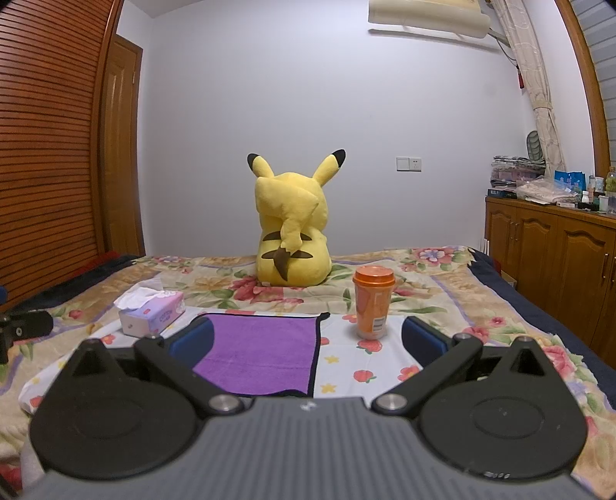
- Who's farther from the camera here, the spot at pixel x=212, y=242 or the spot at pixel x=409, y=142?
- The spot at pixel x=212, y=242.
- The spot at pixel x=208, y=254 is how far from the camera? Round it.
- About 6 ft.
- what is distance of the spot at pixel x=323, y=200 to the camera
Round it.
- About 3 ft.
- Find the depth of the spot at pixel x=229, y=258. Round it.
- About 4 ft.
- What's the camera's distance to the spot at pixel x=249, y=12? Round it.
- About 5 ft.
